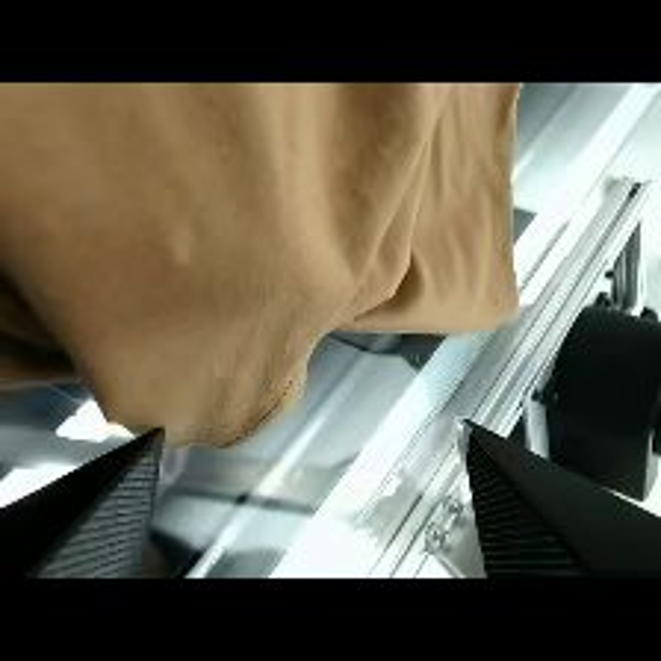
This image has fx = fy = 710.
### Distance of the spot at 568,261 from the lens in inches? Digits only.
20.6

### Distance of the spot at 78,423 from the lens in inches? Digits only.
8.8

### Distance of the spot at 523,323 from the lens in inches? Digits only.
19.2

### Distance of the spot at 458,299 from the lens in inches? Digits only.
14.0

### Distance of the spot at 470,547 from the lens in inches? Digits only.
15.9

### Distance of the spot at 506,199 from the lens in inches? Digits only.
15.2

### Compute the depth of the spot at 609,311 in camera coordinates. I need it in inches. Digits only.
20.1

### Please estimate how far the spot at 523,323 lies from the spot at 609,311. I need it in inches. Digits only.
2.9

